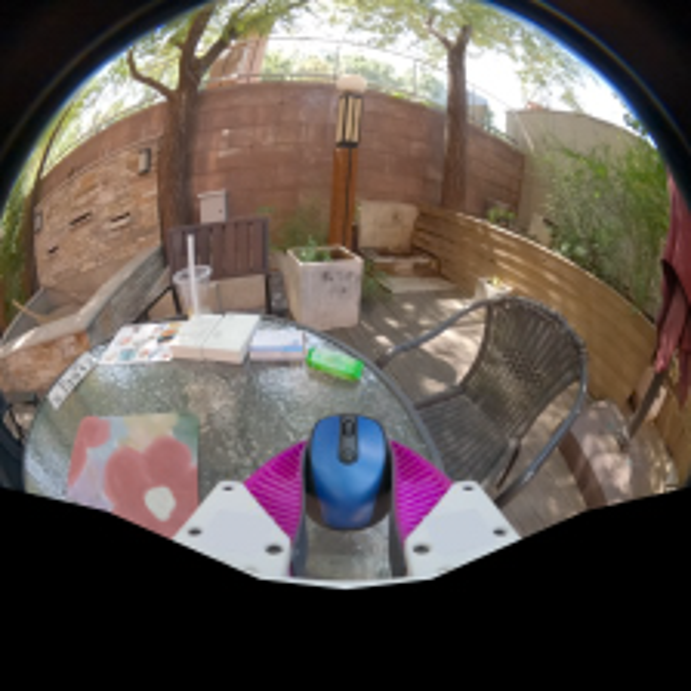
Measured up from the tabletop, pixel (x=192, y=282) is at 9.6 cm.
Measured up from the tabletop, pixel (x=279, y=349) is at 1.6 cm.
